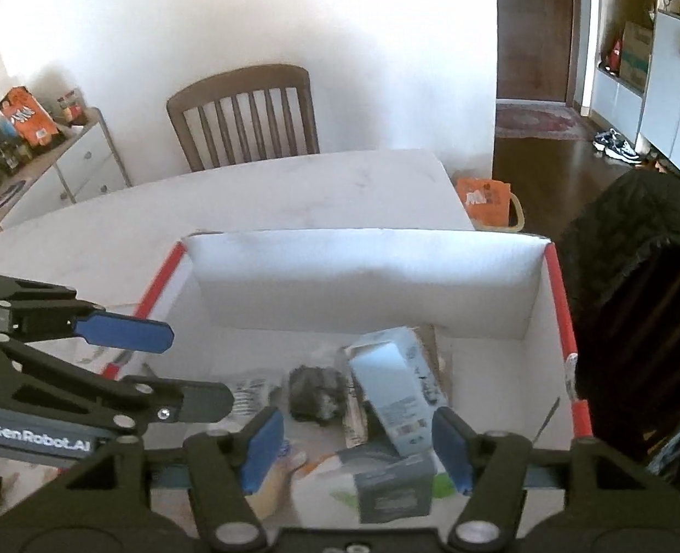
Guess how far the surface at (56, 324) is from the lens. -> 172 millimetres
does the camera sit more than 2000 millimetres from the surface at (81, 40) -> no
How far are the surface at (56, 324) and the surface at (330, 359) from each other? -> 221 millimetres
whether the surface at (330, 359) is farther from the viewer than the surface at (116, 198) -> no
Give me the depth of the surface at (56, 382). -> 111 millimetres
Which object has the greater depth, the surface at (326, 134) or the surface at (549, 98)? -> the surface at (549, 98)
